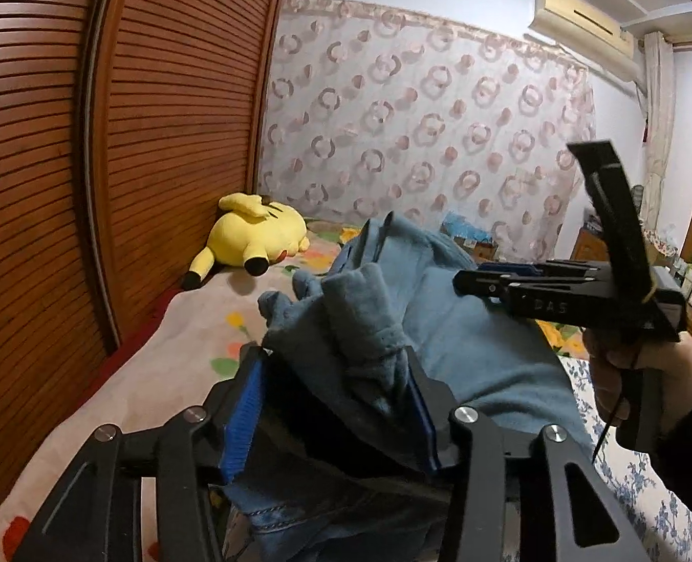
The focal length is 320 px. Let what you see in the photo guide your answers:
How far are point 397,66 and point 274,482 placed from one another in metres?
2.001

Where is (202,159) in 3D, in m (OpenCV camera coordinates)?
(-0.366, -0.312, 0.718)

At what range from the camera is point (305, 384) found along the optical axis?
0.345 ft

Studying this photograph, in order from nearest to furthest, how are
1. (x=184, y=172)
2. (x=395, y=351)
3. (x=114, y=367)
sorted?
(x=395, y=351) → (x=114, y=367) → (x=184, y=172)

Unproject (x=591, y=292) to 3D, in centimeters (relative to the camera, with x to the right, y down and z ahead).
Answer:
(14.7, 0.7, 14.8)

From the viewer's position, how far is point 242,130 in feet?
2.909

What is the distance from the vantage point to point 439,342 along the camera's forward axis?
0.164m

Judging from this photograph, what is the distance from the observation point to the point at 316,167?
1.887m

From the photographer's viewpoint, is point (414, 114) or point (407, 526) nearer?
point (407, 526)

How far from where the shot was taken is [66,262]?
381 millimetres

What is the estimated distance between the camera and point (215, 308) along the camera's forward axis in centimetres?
65.2

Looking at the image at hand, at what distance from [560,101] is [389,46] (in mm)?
1137

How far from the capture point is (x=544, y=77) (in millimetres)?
1398

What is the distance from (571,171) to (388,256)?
2.117m

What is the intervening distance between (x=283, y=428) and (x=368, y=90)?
193.6 centimetres

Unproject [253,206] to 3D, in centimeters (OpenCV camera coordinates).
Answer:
(-25.4, -20.5, 83.5)

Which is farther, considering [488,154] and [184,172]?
[488,154]

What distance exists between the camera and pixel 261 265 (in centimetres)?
73.2

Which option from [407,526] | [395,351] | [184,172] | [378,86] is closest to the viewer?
[395,351]

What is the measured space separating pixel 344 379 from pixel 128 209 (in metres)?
0.591

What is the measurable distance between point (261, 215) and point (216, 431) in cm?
81.0

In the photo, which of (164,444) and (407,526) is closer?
(164,444)

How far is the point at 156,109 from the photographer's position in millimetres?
482
